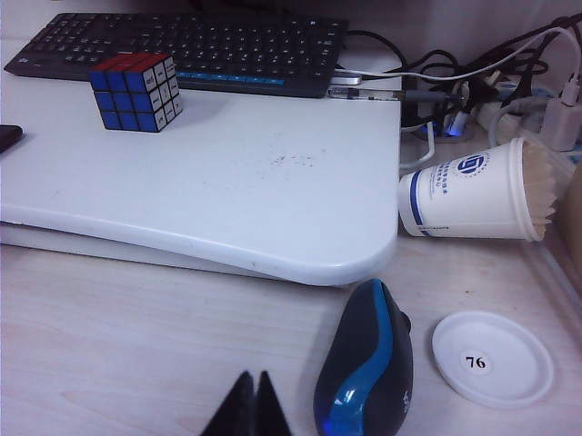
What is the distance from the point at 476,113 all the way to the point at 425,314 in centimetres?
31.3

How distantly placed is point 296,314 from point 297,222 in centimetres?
6.4

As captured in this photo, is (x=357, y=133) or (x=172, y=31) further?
(x=172, y=31)

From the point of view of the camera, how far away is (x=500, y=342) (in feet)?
0.880

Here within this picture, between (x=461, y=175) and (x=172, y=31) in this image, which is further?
(x=172, y=31)

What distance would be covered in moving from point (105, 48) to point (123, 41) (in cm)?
2.5

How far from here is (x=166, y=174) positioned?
13.44 inches

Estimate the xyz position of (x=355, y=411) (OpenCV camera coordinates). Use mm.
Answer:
(26, 85, 181)

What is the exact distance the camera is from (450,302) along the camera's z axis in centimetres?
29.9

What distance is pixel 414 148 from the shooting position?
1.510ft

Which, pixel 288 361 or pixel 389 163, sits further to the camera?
pixel 389 163

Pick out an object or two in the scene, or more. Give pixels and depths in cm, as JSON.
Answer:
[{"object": "blue-black mouse", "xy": [366, 366], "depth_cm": 19.3}, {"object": "tipped paper cup", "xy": [473, 191], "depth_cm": 29.4}, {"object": "white lid", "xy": [491, 357], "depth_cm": 26.0}, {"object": "phone", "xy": [7, 136], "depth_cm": 38.2}]

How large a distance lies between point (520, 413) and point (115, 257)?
296 millimetres

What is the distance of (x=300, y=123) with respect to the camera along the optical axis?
1.357 feet

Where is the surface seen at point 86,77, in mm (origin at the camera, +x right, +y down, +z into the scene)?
(-261, -174, 518)

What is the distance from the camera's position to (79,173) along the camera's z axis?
0.348m

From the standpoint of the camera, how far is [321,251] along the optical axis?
263mm

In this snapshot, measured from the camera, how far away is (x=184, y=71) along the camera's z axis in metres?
0.494
